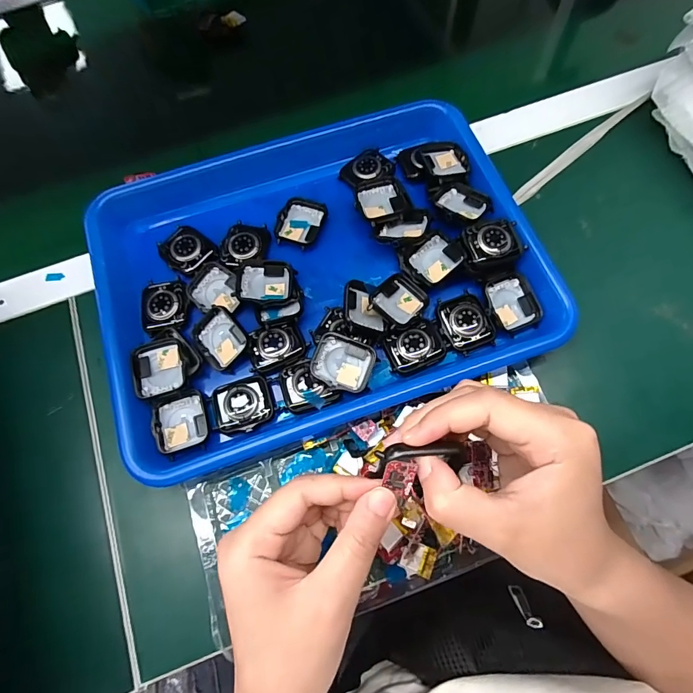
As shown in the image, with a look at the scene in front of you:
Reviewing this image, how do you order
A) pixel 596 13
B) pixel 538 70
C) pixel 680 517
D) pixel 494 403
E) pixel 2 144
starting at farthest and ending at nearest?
1. pixel 2 144
2. pixel 538 70
3. pixel 596 13
4. pixel 680 517
5. pixel 494 403

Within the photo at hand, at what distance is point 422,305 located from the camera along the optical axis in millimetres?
316

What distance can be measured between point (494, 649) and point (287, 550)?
228mm

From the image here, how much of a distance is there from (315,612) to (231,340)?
19.6 cm

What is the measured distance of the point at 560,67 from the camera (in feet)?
2.951

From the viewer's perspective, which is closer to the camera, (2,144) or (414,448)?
(414,448)

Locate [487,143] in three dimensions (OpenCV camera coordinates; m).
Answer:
(0.148, -0.213, 0.430)

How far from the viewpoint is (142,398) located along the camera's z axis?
28.9 centimetres

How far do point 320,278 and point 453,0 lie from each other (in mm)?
1949

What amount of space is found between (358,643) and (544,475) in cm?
30.3

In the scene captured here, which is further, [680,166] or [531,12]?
[531,12]

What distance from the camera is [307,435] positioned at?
0.951 feet

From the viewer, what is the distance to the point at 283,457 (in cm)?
30.0

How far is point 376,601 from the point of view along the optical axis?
0.863 ft

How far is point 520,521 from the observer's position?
17.8cm

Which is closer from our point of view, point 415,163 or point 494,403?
point 494,403

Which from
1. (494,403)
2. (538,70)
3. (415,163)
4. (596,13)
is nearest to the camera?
(494,403)

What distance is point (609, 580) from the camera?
19.9cm

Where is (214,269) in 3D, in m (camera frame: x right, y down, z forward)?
(-0.106, -0.061, 0.327)

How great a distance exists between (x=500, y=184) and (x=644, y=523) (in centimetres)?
69.5

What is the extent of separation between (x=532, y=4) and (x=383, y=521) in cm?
185.1

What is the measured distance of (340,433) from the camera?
293mm

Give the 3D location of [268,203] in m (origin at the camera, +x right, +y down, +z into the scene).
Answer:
(-0.068, -0.126, 0.358)
